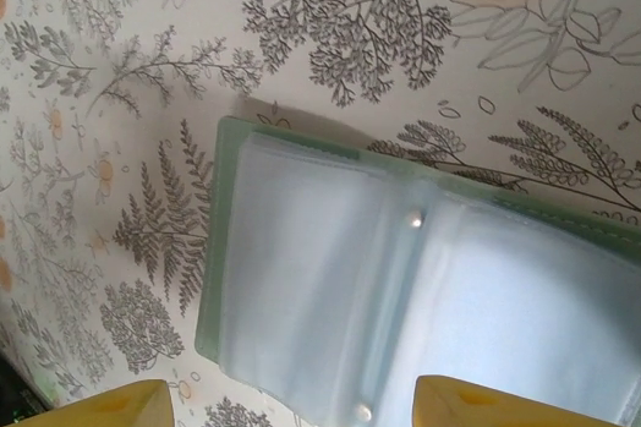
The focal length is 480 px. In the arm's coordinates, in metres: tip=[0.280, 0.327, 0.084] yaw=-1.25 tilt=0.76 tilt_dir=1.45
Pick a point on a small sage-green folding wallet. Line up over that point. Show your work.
Small sage-green folding wallet: at (366, 272)
Spot straight below the gripper: (439, 307)
Offset right in the picture ≈ -0.026 m
Offset up in the picture ≈ 0.007 m
Picture right, in the arm's axes = (cos(yaw), sin(yaw)) = (cos(-1.25), sin(-1.25)) = (0.315, -0.949)
Picture up, in the arm's axes = (-sin(yaw), cos(yaw)) = (0.949, 0.315)
Move = offset right · picture right + offset up · picture up = -0.026 · (0.315, -0.949) + 0.007 · (0.949, 0.315) = (-0.002, 0.027) m
Goal = tip + move = (0.280, 0.327) + (-0.002, 0.027) = (0.278, 0.354) m
Length of the move = √((-0.002)² + 0.027²) = 0.027 m
Lined up before moving (within 0.02 m)? 0.027 ≥ 0.02, so no
